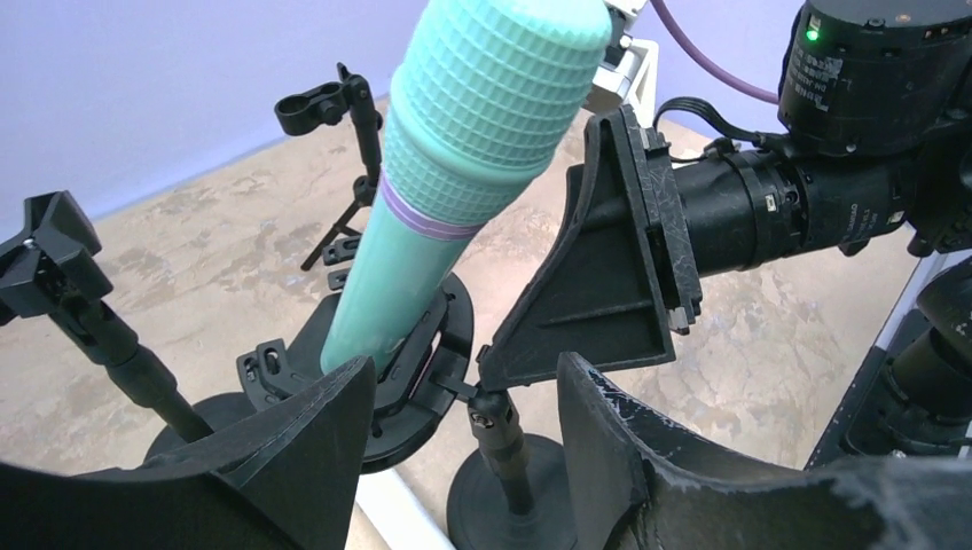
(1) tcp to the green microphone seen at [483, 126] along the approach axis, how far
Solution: About 0.4 in.
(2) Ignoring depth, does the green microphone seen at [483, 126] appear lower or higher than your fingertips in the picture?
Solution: Higher.
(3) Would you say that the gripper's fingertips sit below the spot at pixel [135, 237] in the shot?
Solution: Yes.
